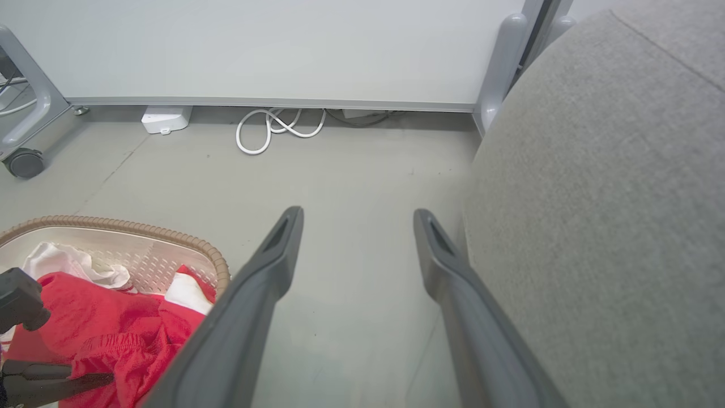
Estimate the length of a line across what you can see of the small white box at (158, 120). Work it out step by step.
Actual span ~ 10.5 cm
Edges: (141, 120), (189, 120)
Apparent span = 189 - 141 = 48 px
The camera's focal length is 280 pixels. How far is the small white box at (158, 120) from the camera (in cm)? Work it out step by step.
Distance from the camera = focal length * actual span / apparent span = 280 * 10.5 / 48 = 61.2 cm
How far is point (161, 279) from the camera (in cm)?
33.7
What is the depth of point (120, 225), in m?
0.280
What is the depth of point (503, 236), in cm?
21.9
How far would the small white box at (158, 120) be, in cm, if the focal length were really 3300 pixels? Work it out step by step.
Distance from the camera = focal length * actual span / apparent span = 3300 * 10.5 / 48 = 721.9 cm
